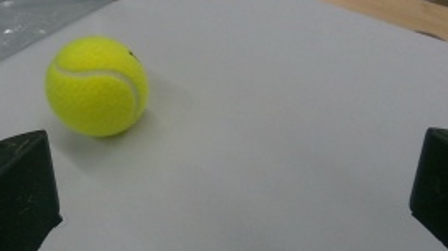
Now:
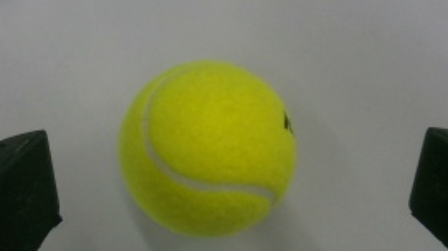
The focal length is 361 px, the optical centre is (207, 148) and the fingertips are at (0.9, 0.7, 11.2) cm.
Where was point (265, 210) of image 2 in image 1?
[128, 90]
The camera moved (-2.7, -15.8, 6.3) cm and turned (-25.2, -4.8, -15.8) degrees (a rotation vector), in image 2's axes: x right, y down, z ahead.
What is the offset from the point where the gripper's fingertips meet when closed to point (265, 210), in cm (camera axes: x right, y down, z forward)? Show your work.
Same point in image 1: (128, 90)
Lens distortion: small
Without the rotation = (128, 90) rotated by (25.2, 4.8, 15.8) degrees = (193, -115)
Disparity in y = -115 − 210 = -325 px
Pixels from centre = -115 − 148 = -263 px
Depth = (focal length × move down − pixels from centre × move ahead) / disparity = (361 × (-15.8) − (-263) × 6.3) / (-325) = (-5703.8 − (-1656.9)) / (-325) = -4046.9 / (-325) = 12.5 cm
Right of the camera = (x − centre x) × depth / focal length = (265 − 207) × 12.5 / 361 = 2.0 cm
Down from the camera = (y − centre y) × depth / focal length = (210 − 148) × 12.5 / 361 = 2.1 cm
From the fingertips = (right, down, depth) − fingertips = (2.0, 2.1, 12.5) − (0.9, 0.7, 11.2) = (1.1, 1.4, 1.3) cm
Is that point where the fingertips would close? maybe
